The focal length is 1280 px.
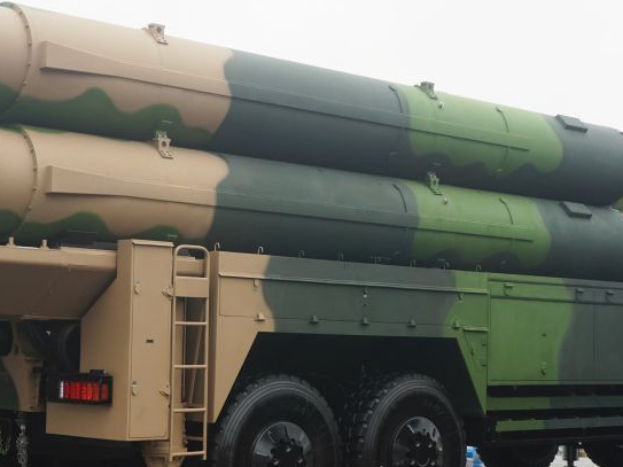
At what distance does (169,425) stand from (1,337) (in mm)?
1319

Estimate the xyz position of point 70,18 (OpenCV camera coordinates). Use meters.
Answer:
(-1.44, -1.28, 7.68)

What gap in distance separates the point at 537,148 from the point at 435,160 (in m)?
1.08

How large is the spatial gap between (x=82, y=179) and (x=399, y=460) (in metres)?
2.93

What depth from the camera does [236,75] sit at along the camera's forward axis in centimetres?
828

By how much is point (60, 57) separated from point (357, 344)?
2905mm

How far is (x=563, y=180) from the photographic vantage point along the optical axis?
34.1ft

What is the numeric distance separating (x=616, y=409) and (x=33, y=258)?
5527 mm

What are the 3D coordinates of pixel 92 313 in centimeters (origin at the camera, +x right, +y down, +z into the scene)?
(-128, 47, 747)

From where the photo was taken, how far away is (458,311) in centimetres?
897

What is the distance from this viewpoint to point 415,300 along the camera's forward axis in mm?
8683

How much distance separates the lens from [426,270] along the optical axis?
877cm

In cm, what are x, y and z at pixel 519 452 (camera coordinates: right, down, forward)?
(205, 216, 1262)

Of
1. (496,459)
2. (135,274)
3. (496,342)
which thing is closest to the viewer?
(135,274)

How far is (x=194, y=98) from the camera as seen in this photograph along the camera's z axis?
8003mm

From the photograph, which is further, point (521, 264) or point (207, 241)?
point (521, 264)

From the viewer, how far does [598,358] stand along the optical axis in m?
10.1

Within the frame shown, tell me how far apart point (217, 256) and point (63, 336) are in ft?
3.37

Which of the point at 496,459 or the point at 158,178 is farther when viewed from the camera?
the point at 496,459

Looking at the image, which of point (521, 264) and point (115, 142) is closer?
point (115, 142)

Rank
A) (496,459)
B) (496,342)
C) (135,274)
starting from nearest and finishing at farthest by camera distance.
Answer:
(135,274), (496,342), (496,459)

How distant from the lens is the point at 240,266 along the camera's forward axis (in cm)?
775

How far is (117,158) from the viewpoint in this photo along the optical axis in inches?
297
